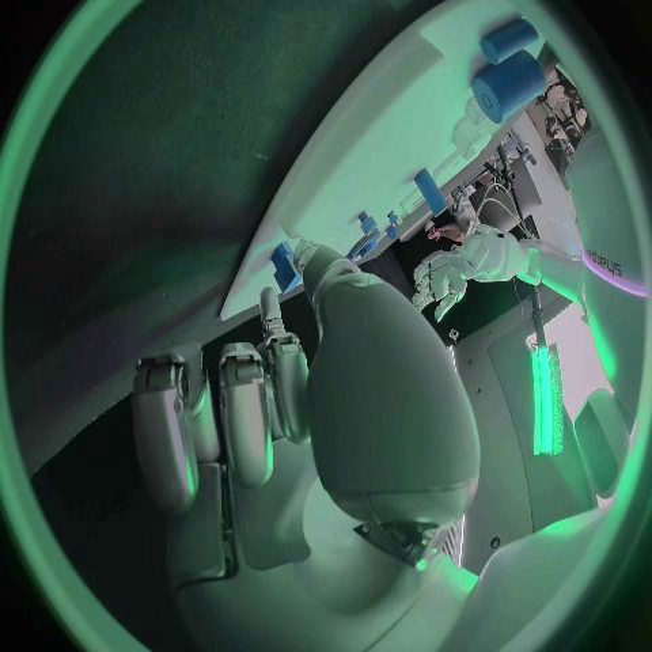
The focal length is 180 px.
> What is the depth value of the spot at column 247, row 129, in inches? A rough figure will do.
2 in, roughly.
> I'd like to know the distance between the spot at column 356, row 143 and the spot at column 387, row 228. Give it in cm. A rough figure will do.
About 32 cm, straight-line.
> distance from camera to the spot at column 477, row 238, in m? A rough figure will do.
I'd estimate 0.30 m.
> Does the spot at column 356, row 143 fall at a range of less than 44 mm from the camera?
no
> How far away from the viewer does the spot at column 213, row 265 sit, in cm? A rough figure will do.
Roughly 10 cm.
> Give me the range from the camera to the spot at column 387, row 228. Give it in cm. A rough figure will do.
The camera is 34 cm from the spot at column 387, row 228.
